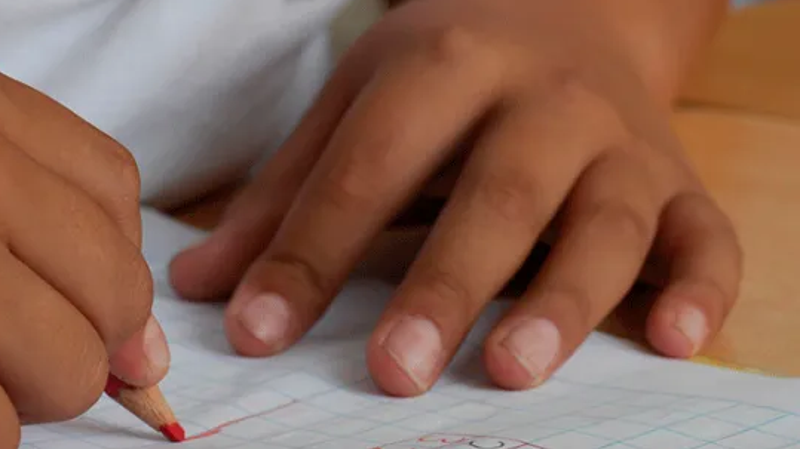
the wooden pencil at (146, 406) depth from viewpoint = 368 millimetres
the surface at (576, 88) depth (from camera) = 458 millimetres
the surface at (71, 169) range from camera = 363 millimetres
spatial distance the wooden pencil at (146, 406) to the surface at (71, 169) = 48 millimetres
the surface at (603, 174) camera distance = 443 millimetres
